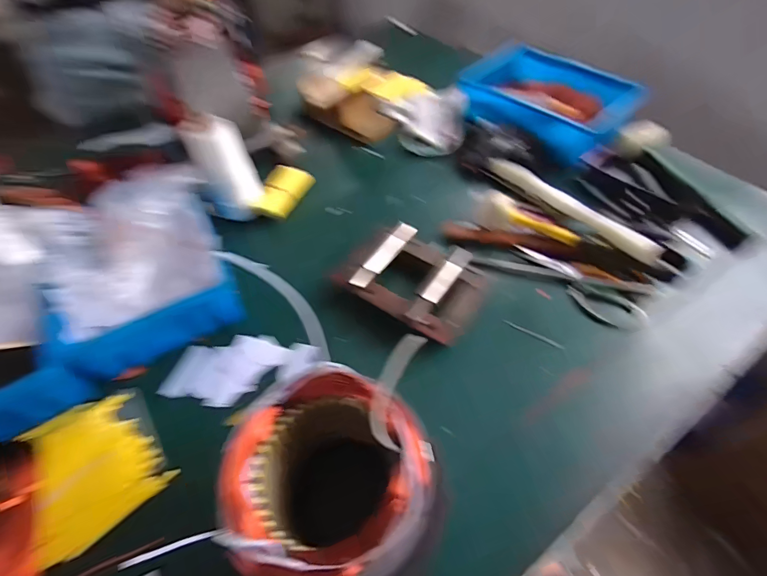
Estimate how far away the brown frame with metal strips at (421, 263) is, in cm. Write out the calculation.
Opposite edges: (355, 250), (474, 320)
True size: about 19.4 cm
Size in pixels = sqrt((474 - 355)^2 + (320 - 250)^2) = 138 px
Focal length: about 380 px
Distance = focal length * true size / size in pixels = 380 * 19.4 / 138 = 53.4 cm
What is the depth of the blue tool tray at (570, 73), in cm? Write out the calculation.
Opposite edges: (459, 73), (617, 132)
True size: about 33.8 cm
Size in pixels = sqrt((617 - 459)^2 + (132 - 73)^2) = 169 px
Distance = focal length * true size / size in pixels = 380 * 33.8 / 169 = 76.0 cm
